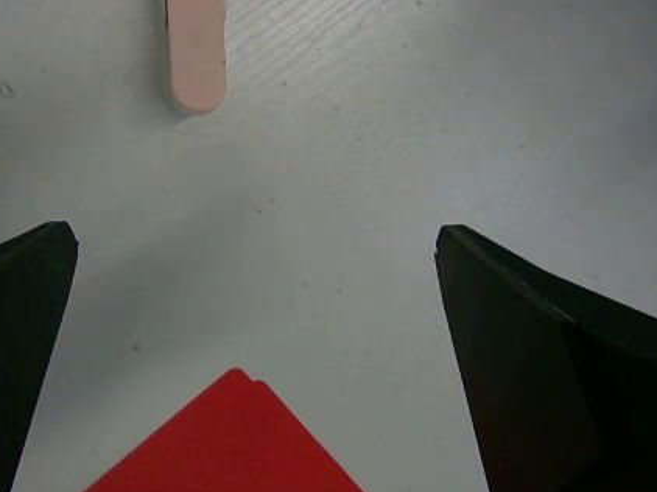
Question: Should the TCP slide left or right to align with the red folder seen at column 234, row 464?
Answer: Left, judging by the image.

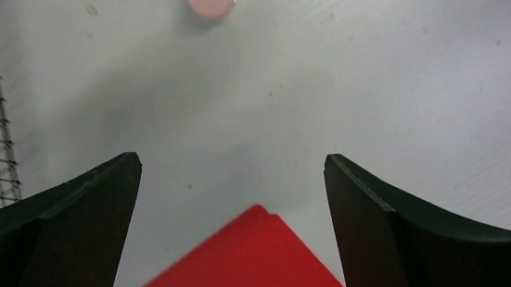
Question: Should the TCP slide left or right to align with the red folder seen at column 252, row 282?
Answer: Right, judging by the image.

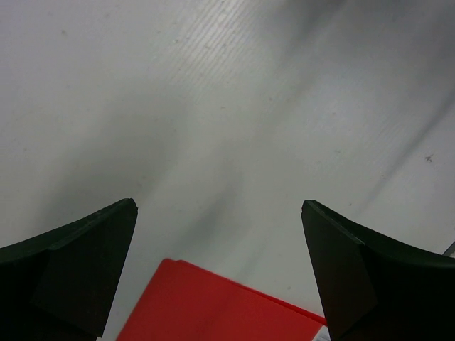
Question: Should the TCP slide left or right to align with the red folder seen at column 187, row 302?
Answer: Left, judging by the image.

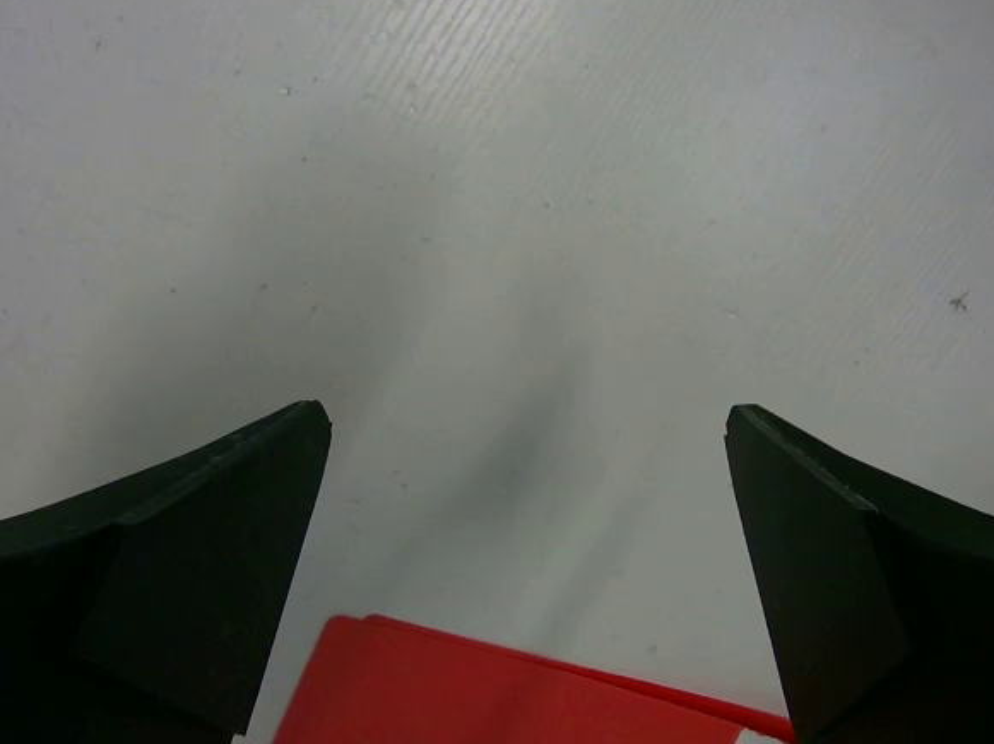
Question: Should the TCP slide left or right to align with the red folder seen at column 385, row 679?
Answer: Left, judging by the image.

